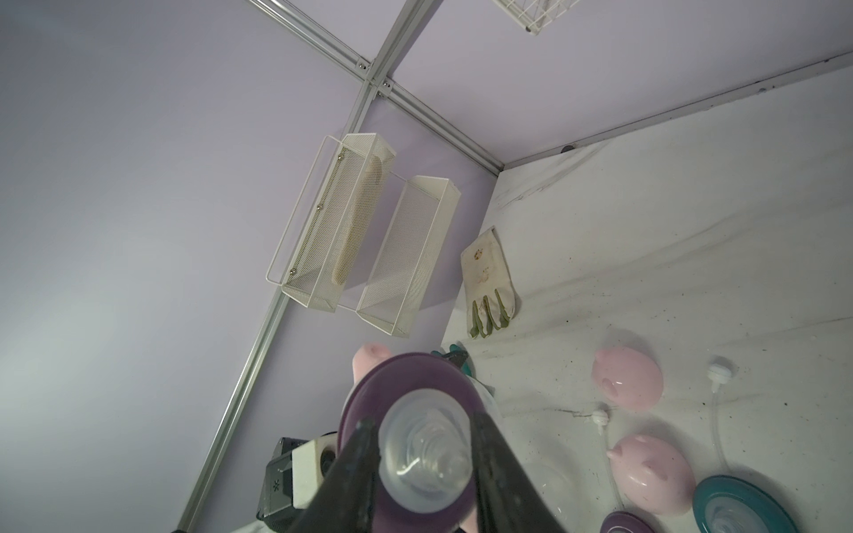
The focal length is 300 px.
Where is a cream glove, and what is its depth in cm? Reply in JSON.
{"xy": [490, 293], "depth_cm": 65.5}
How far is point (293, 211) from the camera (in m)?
0.634
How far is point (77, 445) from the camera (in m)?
0.527
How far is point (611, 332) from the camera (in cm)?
41.9
